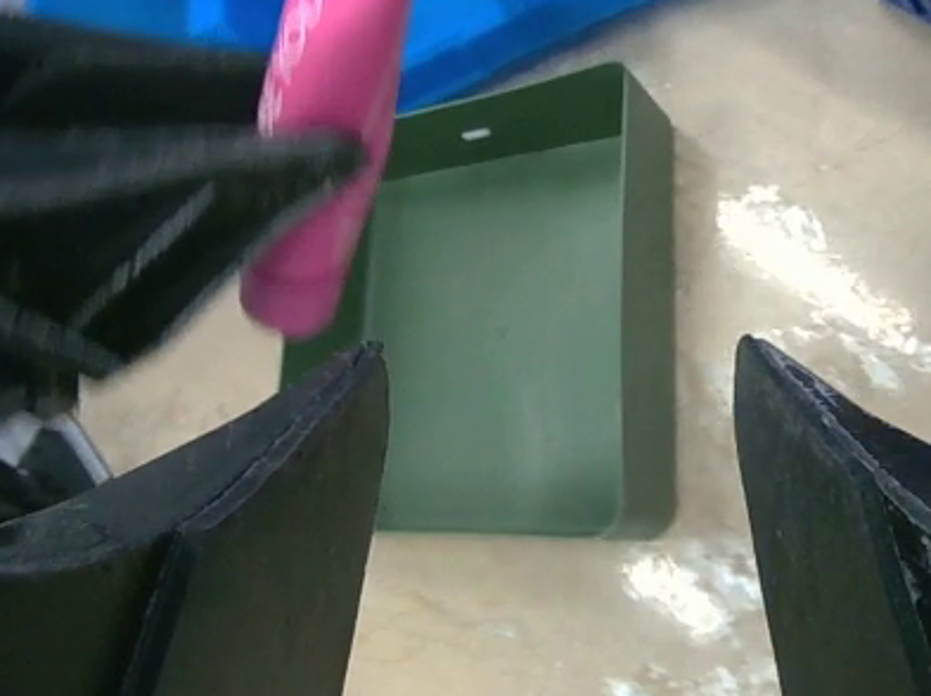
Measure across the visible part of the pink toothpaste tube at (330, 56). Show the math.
Actual span ≈ 2.9 cm
Endpoints: (275, 44), (398, 71)
Span in pixels = sqrt((398 - 275)^2 + (71 - 44)^2) = 126 px
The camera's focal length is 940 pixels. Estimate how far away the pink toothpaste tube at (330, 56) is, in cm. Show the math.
Distance = focal length * actual span / span in pixels = 940 * 2.9 / 126 = 21.6 cm
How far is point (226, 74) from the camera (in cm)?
23.1
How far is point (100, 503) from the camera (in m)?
0.082
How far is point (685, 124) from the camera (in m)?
0.450
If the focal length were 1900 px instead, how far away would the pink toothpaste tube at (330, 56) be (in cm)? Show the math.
Distance = focal length * actual span / span in pixels = 1900 * 2.9 / 126 = 43.7 cm
